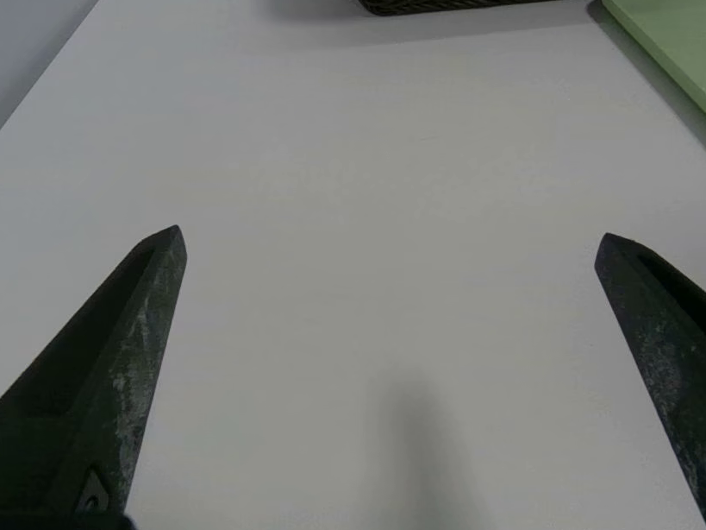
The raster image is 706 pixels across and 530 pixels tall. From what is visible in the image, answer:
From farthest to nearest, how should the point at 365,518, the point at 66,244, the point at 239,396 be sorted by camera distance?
the point at 66,244, the point at 239,396, the point at 365,518

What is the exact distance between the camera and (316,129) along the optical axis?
1.070 ft

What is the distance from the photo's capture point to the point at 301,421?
0.637 feet

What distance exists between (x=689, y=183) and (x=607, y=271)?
184 mm

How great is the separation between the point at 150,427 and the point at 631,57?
35.2 cm

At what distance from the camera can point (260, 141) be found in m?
0.322

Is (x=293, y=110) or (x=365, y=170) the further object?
(x=293, y=110)

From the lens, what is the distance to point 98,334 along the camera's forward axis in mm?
88

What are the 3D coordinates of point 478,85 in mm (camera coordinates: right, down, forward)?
(79, -112, 347)

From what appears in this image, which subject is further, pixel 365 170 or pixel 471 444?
pixel 365 170

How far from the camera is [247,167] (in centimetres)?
30.5

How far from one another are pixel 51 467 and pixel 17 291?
22.1 cm

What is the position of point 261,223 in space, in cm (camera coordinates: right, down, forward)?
(-4.5, -2.0, 27.1)

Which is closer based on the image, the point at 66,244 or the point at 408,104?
the point at 66,244

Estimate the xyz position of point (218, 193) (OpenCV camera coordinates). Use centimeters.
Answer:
(-7.1, -3.7, 29.1)

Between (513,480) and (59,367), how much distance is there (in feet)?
0.463

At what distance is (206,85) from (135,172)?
99 mm

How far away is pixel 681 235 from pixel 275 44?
30.6 centimetres

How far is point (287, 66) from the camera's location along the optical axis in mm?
388

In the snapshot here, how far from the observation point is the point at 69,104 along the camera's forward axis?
1.245 feet

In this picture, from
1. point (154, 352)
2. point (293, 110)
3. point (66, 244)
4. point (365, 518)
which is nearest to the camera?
point (154, 352)

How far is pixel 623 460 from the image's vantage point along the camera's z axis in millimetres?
175

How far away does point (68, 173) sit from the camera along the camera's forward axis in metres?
0.318
